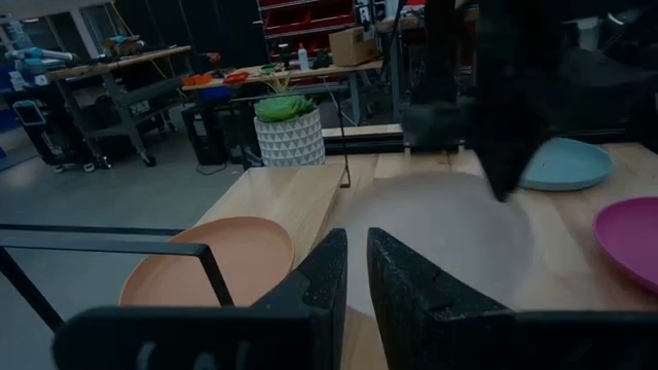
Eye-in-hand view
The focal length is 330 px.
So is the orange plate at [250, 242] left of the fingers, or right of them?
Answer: left
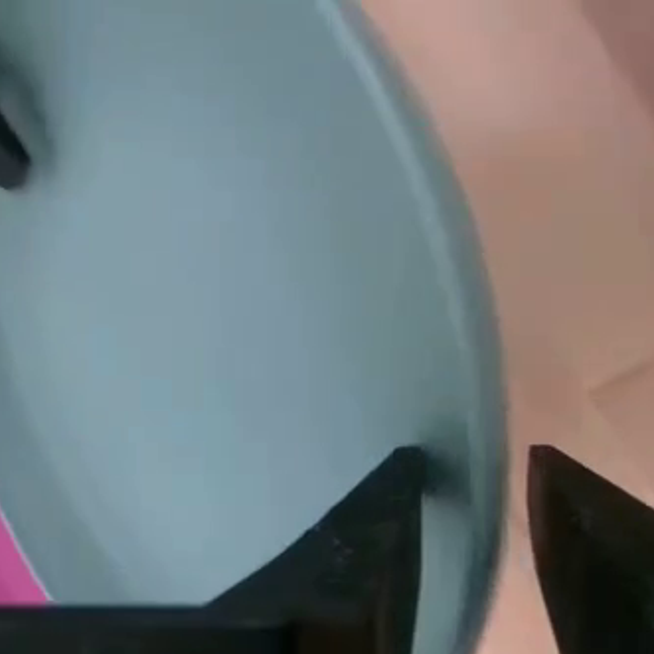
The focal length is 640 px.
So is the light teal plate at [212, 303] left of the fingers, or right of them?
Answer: left
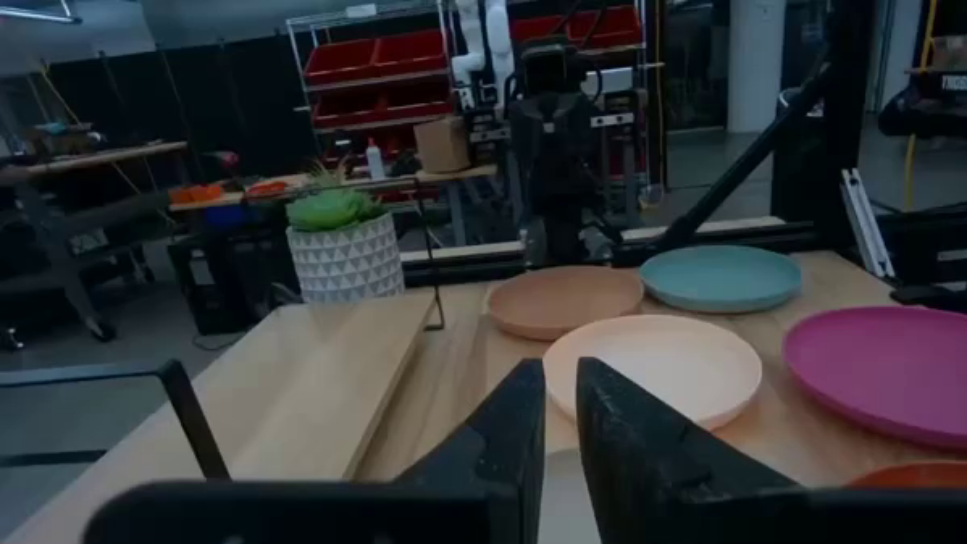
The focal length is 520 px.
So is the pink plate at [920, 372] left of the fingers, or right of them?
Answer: right
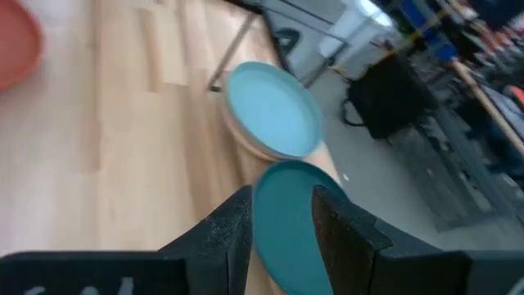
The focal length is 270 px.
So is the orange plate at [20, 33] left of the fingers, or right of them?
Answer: left
